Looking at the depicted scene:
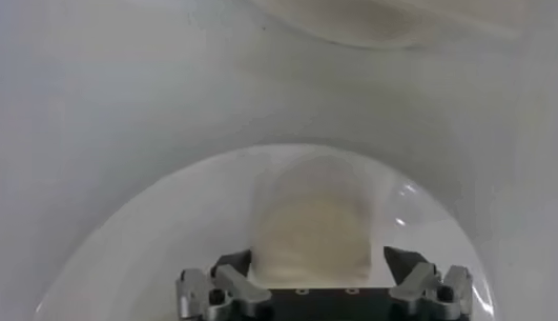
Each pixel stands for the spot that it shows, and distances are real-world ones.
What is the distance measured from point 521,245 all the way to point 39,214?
1.168ft

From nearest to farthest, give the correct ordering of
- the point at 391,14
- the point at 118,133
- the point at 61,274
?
the point at 61,274 → the point at 118,133 → the point at 391,14

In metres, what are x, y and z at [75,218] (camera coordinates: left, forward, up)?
(0.124, 0.217, -0.035)

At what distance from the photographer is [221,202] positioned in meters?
0.219

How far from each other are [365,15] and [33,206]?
25.3 cm

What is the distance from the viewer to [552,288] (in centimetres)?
27.9

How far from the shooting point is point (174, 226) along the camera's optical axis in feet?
0.704

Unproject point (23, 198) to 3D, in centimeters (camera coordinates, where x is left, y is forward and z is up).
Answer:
(15.1, 21.3, -2.3)

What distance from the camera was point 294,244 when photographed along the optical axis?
0.237m

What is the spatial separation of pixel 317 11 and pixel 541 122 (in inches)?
8.48

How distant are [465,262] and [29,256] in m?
0.288

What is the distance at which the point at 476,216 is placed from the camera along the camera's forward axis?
0.268 metres

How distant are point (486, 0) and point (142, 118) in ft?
0.929

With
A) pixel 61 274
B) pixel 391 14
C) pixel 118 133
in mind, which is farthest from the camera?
pixel 391 14

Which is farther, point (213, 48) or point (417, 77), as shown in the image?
point (417, 77)

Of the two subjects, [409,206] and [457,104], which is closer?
[409,206]

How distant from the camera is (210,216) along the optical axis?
0.219 meters

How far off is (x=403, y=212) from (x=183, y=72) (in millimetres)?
178

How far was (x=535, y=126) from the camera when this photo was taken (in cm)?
28.3

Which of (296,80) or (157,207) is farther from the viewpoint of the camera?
(296,80)

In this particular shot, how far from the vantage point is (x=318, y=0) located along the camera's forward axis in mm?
251

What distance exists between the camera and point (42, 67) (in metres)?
0.219

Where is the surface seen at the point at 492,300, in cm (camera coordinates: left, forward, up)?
(-16.5, 25.1, -10.8)
